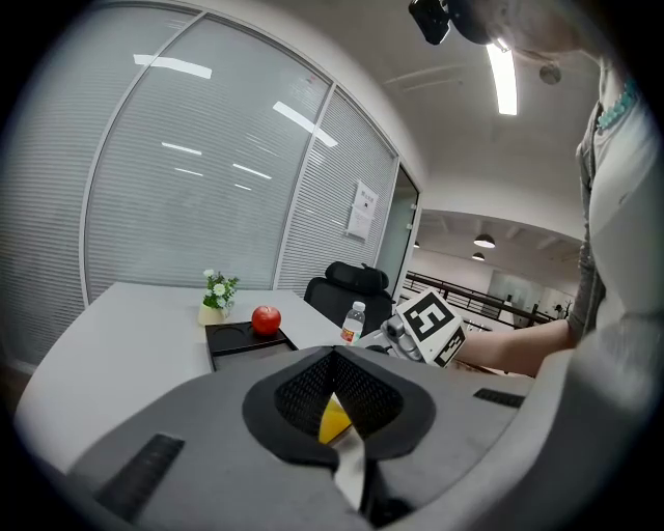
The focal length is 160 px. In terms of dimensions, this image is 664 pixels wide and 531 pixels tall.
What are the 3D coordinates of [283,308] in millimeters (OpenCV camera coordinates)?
(-245, 211, 753)

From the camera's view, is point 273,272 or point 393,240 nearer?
point 273,272

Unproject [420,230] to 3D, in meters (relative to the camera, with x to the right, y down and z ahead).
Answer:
(3.204, -1.308, 5.195)

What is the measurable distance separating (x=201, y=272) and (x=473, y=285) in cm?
636.5

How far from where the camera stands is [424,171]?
7.015ft

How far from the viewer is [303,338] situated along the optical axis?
542 mm

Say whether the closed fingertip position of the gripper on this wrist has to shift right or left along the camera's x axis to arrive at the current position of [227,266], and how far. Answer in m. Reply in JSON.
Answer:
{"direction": "left", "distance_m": 0.590}

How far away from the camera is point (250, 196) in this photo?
769mm

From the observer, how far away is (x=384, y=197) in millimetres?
1579

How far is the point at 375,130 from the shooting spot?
1235 millimetres

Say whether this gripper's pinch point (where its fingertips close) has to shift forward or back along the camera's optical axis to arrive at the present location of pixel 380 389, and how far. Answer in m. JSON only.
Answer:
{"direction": "back", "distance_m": 0.048}

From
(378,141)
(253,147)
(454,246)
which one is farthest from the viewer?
(454,246)

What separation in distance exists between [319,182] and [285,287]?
2.568 ft

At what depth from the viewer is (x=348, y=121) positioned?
102.6 centimetres

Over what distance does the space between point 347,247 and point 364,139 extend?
102.7 cm

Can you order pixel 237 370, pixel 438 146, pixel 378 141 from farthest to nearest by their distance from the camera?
pixel 438 146
pixel 378 141
pixel 237 370

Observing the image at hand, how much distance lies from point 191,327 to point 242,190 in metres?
0.70

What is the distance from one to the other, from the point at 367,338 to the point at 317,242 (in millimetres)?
983

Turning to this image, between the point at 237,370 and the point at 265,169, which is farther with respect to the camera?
the point at 265,169

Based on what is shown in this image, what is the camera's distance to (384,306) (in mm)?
917

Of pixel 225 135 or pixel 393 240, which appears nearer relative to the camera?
pixel 225 135

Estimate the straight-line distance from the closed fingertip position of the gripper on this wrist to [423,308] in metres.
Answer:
0.13

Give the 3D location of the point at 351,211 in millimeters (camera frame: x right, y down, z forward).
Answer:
(160, -479, 1300)

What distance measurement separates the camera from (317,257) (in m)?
1.19

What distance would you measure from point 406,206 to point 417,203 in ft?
0.64

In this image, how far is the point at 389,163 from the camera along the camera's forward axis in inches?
59.52

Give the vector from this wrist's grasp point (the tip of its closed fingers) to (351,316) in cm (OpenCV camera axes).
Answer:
(5.4, 11.5, 39.7)
